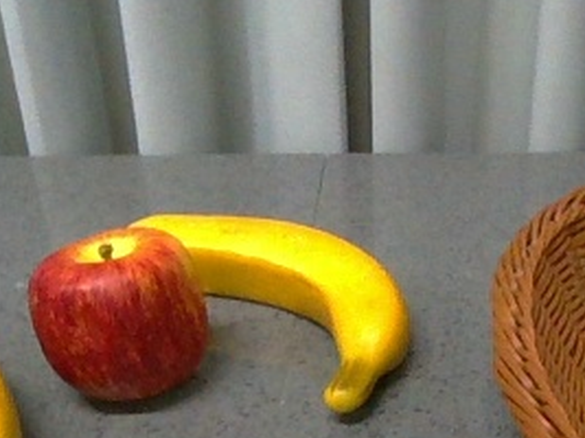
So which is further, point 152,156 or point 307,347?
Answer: Point 152,156.
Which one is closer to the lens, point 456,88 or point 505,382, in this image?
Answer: Point 505,382.
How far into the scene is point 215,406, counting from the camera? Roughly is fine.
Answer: 15 inches.
